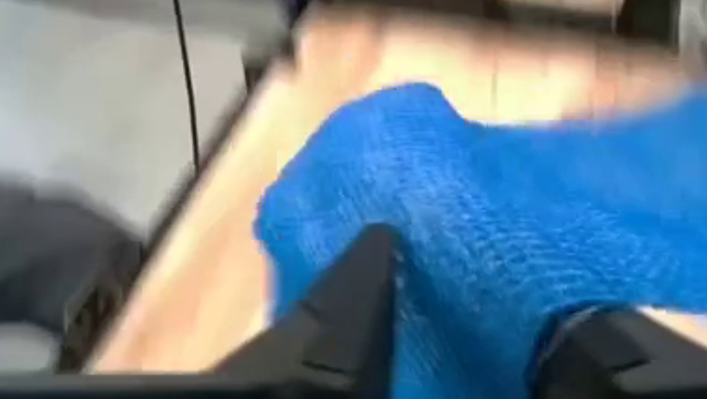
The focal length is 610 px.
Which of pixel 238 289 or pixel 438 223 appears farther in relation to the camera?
pixel 238 289

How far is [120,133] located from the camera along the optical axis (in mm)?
1726

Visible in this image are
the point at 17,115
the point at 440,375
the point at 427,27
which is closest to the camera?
the point at 440,375

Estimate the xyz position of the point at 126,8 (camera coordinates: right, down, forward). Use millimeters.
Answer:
(-809, -682, 2131)

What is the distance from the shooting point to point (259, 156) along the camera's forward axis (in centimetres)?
54.3

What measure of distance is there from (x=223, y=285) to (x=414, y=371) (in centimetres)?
37.0

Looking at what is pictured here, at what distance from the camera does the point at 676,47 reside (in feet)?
1.943

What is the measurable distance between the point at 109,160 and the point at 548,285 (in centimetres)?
173.5

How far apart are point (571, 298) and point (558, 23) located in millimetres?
606

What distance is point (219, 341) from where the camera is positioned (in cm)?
43.1

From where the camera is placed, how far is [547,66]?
591mm

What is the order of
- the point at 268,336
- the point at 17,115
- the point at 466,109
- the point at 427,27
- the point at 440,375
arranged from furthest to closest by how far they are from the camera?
the point at 17,115 > the point at 427,27 > the point at 466,109 > the point at 440,375 > the point at 268,336

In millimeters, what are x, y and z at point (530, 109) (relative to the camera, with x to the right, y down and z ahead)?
(166, -84, 554)

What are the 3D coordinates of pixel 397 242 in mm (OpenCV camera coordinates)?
(8, 7, 103)

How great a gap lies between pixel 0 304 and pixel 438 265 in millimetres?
420

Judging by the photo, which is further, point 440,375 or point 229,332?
point 229,332

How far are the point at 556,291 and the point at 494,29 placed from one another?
0.605 m

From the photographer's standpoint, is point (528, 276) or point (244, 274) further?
point (244, 274)

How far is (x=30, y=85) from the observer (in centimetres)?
189.6

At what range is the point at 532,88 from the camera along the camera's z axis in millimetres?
571

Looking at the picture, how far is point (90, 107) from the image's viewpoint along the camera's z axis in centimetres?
180.5

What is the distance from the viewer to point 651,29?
1.935 feet

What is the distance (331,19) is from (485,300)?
0.612m
